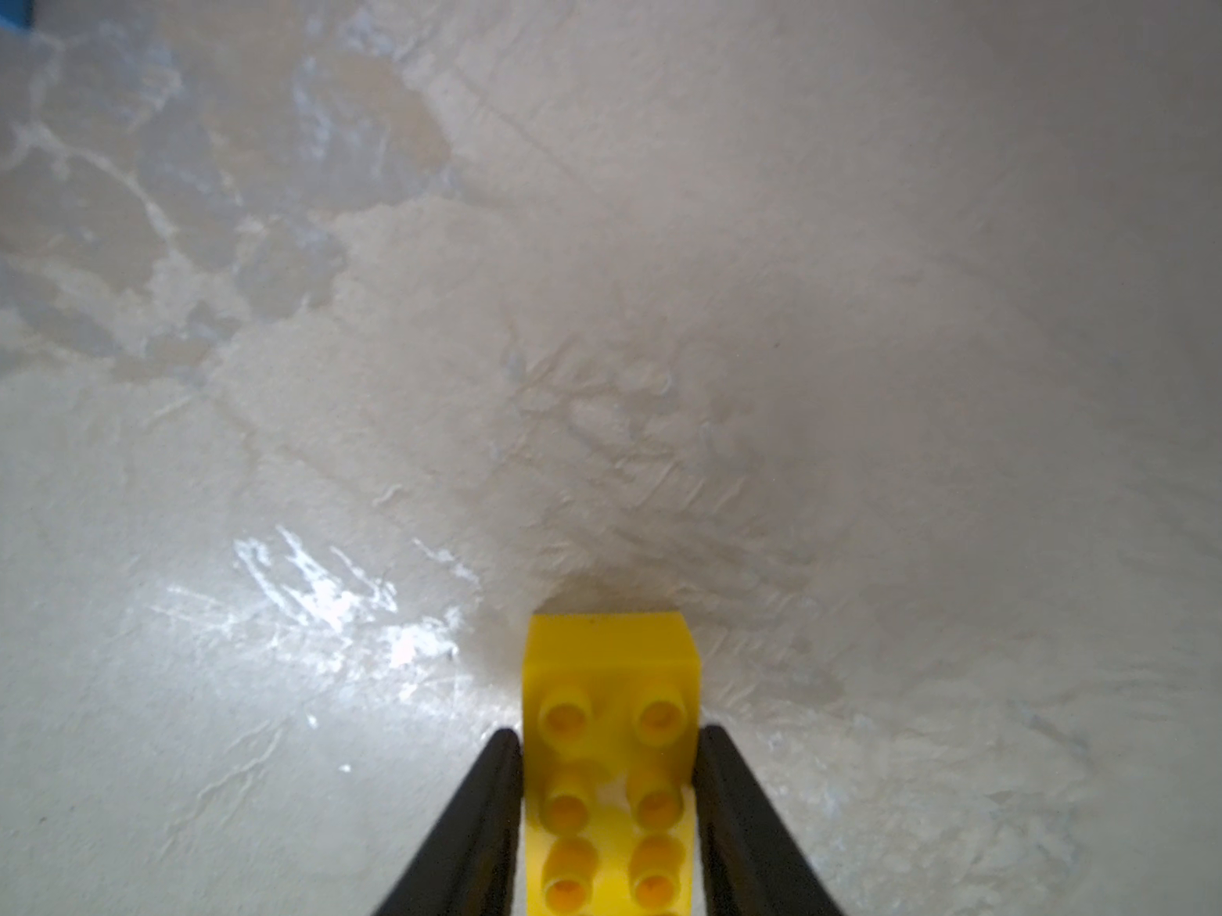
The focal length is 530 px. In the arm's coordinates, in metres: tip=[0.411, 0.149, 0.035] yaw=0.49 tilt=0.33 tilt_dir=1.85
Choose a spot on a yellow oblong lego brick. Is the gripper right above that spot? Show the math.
Yellow oblong lego brick: pixel (611, 659)
Going straight down, the gripper lands at: (611, 766)
Error right in the image ≈ -0.001 m
Error up in the image ≈ 0.020 m
Image right, in the arm's axes = (cos(yaw), sin(yaw)) = (cos(0.49), sin(0.49)) = (0.882, 0.471)
Image up, in the arm's axes = (-sin(yaw), cos(yaw)) = (-0.471, 0.882)
Move = error right × image right + error up × image up = -0.001 × (0.882, 0.471) + 0.020 × (-0.471, 0.882) = (-0.010, 0.017) m
Goal = tip + move = (0.411, 0.149) + (-0.010, 0.017) = (0.401, 0.166) m
Length of the move = √((-0.010)² + 0.017²) = 0.01972 m
Lined up (within 0.02 m)? 0.01972 < 0.02, so yes
